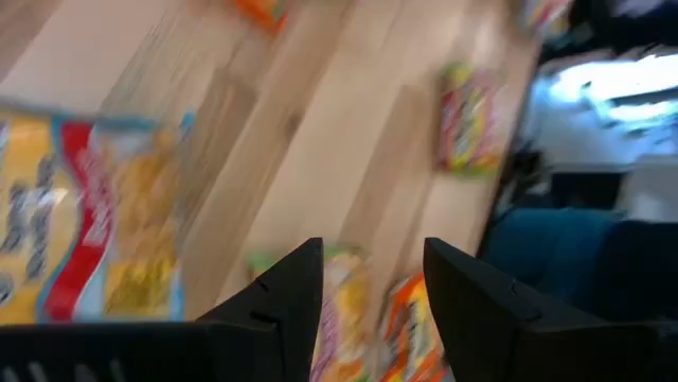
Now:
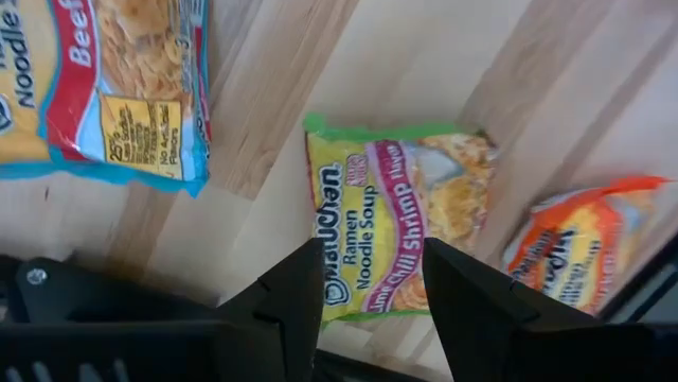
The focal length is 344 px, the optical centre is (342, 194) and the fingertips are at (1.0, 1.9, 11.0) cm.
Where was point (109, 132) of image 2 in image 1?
[110, 291]
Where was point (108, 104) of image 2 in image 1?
[112, 270]
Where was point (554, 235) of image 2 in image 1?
[405, 308]
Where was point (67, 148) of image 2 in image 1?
[64, 310]
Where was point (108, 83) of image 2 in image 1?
[116, 255]
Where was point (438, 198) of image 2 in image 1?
[341, 296]
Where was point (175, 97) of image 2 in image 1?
[168, 255]
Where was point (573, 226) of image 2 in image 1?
[414, 299]
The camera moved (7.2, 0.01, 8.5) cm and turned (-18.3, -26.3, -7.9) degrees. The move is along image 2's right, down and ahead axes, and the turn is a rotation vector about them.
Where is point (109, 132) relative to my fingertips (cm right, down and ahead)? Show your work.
In image 1: (110, 291)
Lens distortion: small
With the camera's turn undone = (110, 291) rotated by (18.3, 26.3, 7.9) degrees = (297, 154)
Parallax in x = 297 − 109 = 188 px
Pixels from centre = 297 − 342 = -45 px
Depth = (focal length × move right − pixels from centre × move ahead) / parallax = (344 × 7.2 − (-45) × 8.5) / 188 = (2476.8 − (-382.5)) / 188 = 2859.3 / 188 = 15.2 cm
Right of the camera = (x − centre x) × depth / focal length = (109 − 342) × 15.2 / 344 = -10.3 cm
Down from the camera = (y − centre y) × depth / focal length = (132 − 194) × 15.2 / 344 = -2.7 cm
From the fingertips = (right, down, depth) − fingertips = (-10.3, -2.7, 15.2) − (1.0, 1.9, 11.0) = (-11.3, -4.6, 4.2) cm
Would the fingertips close on that exact spot? no
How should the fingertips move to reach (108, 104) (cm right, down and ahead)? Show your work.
In image 1: (112, 270)
Lens distortion: small
With the camera's turn undone = (112, 270) rotated by (18.3, 26.3, 7.9) degrees = (298, 137)
Parallax in x = 298 − 108 = 190 px
Pixels from centre = 298 − 342 = -44 px
Depth = (focal length × move right − pixels from centre × move ahead) / parallax = (344 × 7.2 − (-44) × 8.5) / 190 = (2476.8 − (-374)) / 190 = 2850.8 / 190 = 15.0 cm
Right of the camera = (x − centre x) × depth / focal length = (108 − 342) × 15.0 / 344 = -10.2 cm
Down from the camera = (y − centre y) × depth / focal length = (104 − 194) × 15.0 / 344 = -3.9 cm
From the fingertips = (right, down, depth) − fingertips = (-10.2, -3.9, 15.0) − (1.0, 1.9, 11.0) = (-11.2, -5.8, 4.0) cm
Would the fingertips close on that exact spot? no
